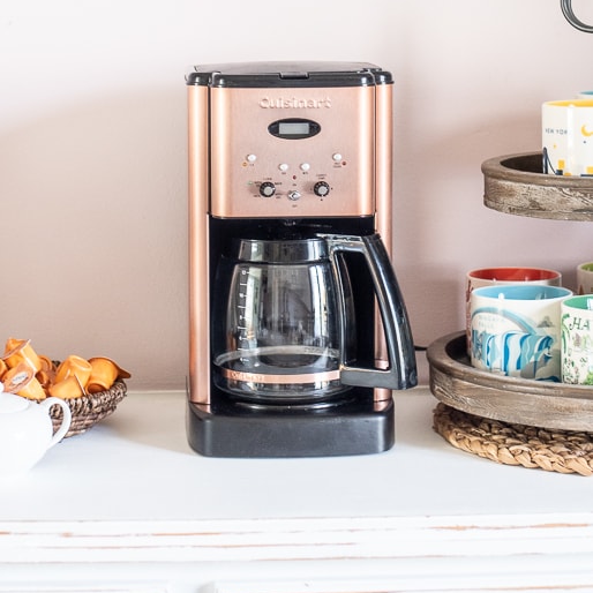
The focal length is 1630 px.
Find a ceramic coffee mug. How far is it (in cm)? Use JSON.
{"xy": [517, 330], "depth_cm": 152.0}
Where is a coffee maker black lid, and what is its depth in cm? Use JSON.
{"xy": [289, 73], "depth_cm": 148.2}
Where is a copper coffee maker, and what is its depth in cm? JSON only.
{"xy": [294, 260], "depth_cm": 150.9}
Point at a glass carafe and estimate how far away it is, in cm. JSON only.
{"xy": [305, 321], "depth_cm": 151.4}
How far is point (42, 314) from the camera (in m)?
1.74
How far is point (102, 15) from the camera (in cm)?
173.2
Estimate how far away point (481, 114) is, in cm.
175.4
